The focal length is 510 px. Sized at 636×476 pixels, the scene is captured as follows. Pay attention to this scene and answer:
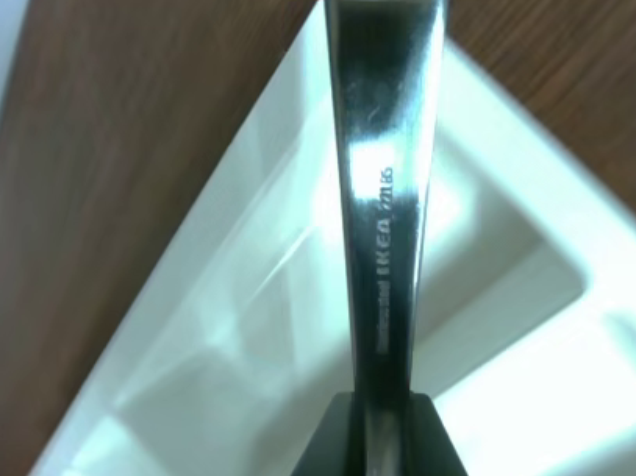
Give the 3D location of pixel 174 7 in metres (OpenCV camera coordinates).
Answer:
(-0.067, -0.109, 0.246)

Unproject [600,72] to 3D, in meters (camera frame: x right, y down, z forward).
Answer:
(0.094, -0.055, 0.157)

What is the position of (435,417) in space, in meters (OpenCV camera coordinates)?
(0.019, 0.028, 0.079)

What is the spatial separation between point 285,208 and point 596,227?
126mm

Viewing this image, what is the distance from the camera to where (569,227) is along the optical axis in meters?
0.133

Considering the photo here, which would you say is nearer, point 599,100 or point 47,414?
point 599,100

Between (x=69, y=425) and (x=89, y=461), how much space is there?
1.35 inches

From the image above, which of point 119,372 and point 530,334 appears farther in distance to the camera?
point 119,372

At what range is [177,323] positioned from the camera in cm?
25.0

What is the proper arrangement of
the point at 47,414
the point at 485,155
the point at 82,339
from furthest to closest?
the point at 47,414, the point at 82,339, the point at 485,155

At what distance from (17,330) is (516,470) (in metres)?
0.392

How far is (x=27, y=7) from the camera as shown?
29.7 cm

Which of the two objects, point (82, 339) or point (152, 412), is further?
point (82, 339)

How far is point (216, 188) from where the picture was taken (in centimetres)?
19.9

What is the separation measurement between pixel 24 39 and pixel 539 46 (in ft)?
0.951

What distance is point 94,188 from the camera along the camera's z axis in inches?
12.66

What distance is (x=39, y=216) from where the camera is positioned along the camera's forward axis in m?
0.364

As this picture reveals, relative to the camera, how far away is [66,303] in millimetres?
381

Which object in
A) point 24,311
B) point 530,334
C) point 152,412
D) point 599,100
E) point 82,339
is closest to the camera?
point 599,100

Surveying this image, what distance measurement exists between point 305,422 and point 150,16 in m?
0.222

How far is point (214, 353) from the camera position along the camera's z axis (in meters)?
0.299

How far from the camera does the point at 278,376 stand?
0.914ft

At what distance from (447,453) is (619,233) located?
0.091 meters
